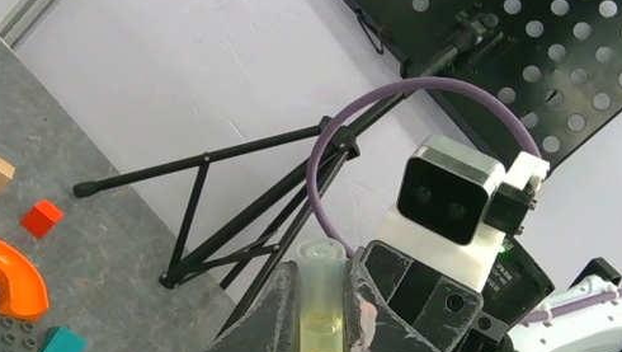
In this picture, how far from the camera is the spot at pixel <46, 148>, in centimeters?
69.7
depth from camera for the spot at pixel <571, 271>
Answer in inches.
28.8
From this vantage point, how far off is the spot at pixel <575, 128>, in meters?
0.700
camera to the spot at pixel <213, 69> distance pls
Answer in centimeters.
83.2
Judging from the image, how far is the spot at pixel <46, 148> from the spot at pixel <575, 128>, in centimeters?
67.3
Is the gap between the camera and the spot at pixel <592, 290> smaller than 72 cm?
Yes.
